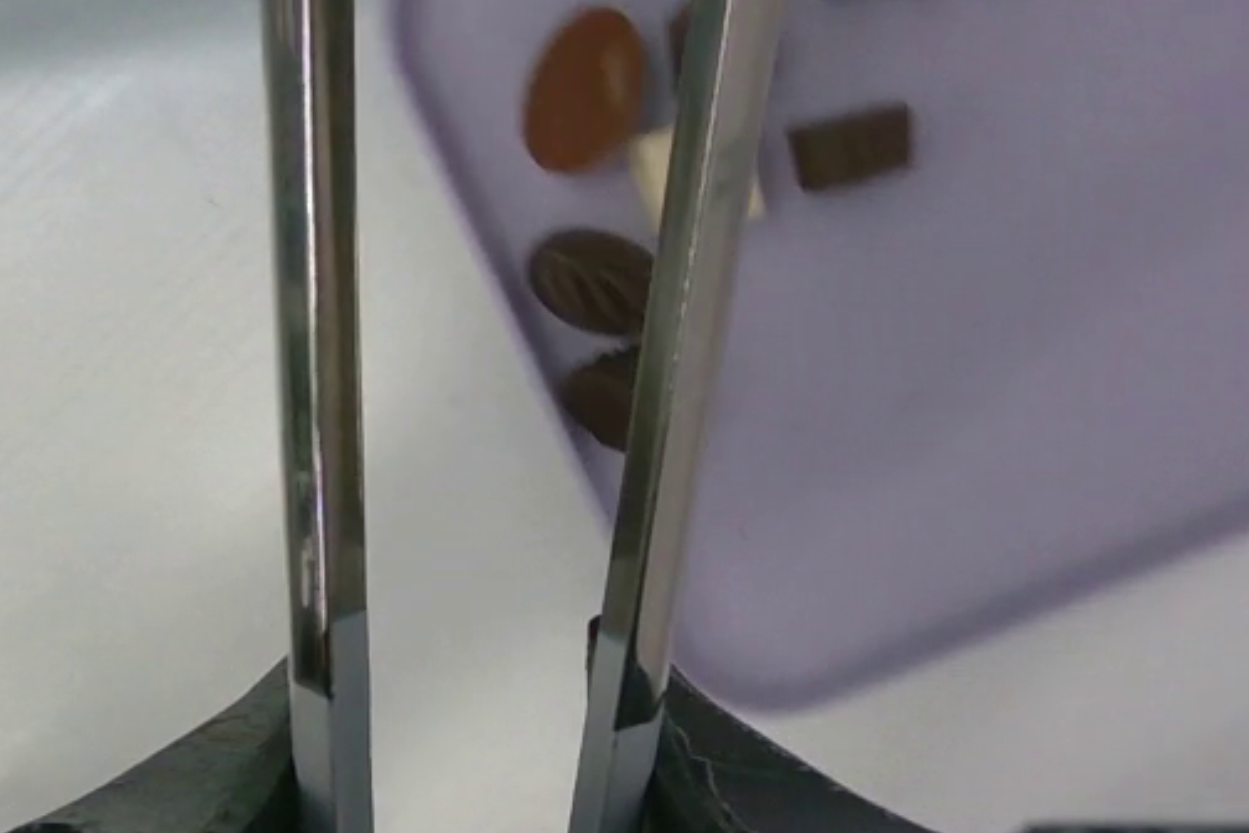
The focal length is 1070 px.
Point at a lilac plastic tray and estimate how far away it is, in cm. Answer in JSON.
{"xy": [1064, 368], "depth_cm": 26.8}
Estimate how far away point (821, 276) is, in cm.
26.2
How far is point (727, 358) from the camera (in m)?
0.27
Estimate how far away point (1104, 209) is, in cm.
25.6
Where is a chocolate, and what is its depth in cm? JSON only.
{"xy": [851, 149], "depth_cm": 23.4}
